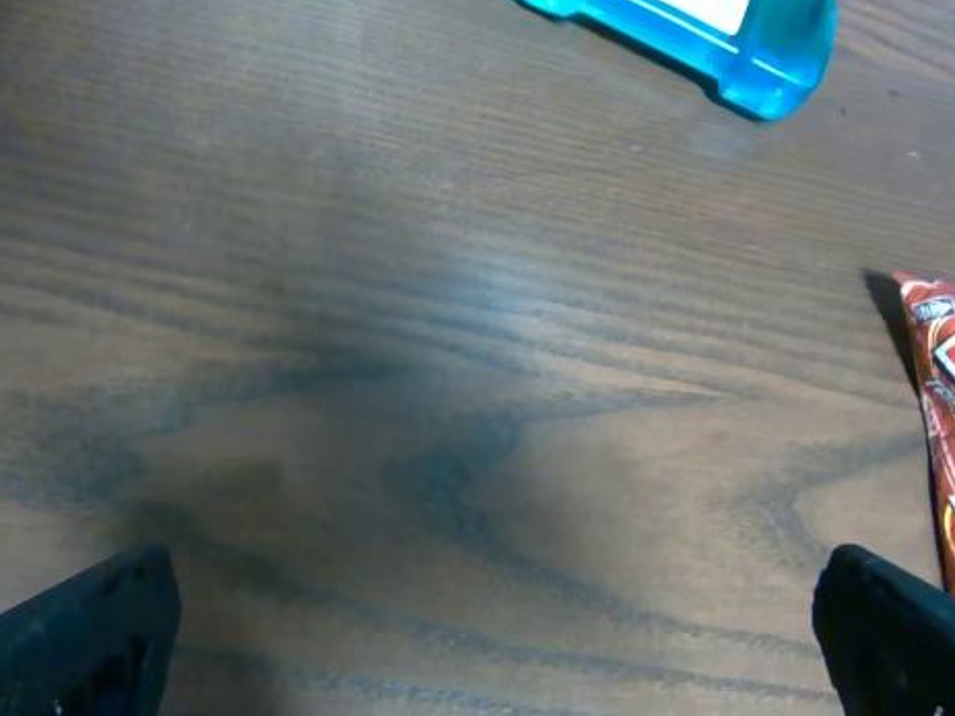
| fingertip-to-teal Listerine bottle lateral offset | 9.4 centimeters right |
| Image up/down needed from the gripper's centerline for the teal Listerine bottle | up |
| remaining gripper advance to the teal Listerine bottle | 20.7 centimeters |
